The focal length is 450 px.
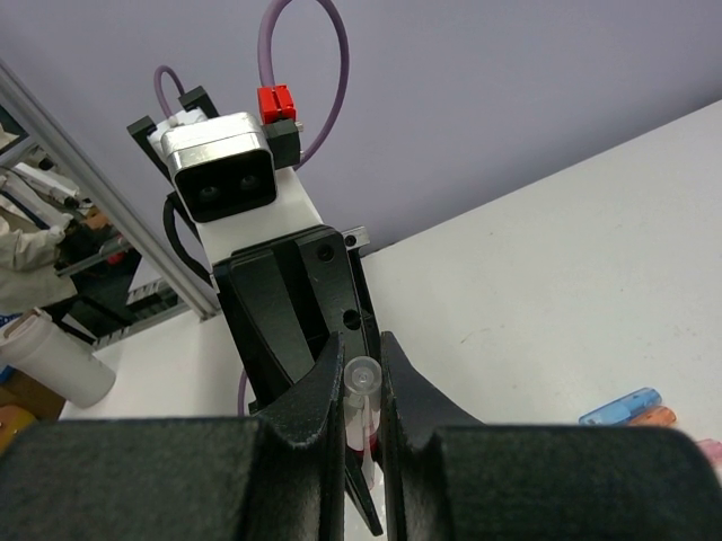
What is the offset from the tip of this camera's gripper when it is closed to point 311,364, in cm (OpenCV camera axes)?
(-2.3, 2.0, 4.1)

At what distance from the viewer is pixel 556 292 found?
59.0 cm

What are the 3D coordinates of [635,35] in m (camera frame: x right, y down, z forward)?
(0.419, -0.382, 0.692)

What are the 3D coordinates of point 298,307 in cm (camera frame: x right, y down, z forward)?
(-3.4, 1.4, 20.9)

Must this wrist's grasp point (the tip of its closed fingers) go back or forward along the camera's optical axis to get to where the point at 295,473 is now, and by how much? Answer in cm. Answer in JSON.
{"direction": "back", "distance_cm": 10.2}

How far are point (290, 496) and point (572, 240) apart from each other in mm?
669

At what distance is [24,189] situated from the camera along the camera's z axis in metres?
1.218

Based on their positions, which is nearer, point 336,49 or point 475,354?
point 475,354

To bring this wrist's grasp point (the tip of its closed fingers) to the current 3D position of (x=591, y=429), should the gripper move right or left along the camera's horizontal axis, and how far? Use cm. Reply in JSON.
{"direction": "right", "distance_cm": 1.9}

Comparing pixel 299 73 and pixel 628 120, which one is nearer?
pixel 299 73

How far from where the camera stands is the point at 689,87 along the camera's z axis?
0.764m

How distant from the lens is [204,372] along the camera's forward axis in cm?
73.4

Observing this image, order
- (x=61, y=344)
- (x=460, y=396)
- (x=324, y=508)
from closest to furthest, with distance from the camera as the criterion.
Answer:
1. (x=324, y=508)
2. (x=460, y=396)
3. (x=61, y=344)

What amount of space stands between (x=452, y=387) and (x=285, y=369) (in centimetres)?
39.8

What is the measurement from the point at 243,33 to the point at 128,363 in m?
0.621

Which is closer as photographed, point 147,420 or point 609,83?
point 147,420

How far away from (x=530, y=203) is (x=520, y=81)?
19.4 cm

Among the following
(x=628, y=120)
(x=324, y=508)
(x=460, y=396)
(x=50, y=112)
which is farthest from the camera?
(x=628, y=120)

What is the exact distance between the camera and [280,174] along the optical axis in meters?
0.216

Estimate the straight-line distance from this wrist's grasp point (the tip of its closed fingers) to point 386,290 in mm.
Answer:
571

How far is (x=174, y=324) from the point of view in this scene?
867mm

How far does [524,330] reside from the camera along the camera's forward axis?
0.568 metres

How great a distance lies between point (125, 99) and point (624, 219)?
726 millimetres

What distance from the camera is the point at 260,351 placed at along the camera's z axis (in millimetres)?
194

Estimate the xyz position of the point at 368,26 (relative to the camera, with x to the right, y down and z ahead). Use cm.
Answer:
(-0.2, -35.0, 61.3)

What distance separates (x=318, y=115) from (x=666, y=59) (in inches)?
22.91

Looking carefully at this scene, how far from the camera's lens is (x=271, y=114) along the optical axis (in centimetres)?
20.4
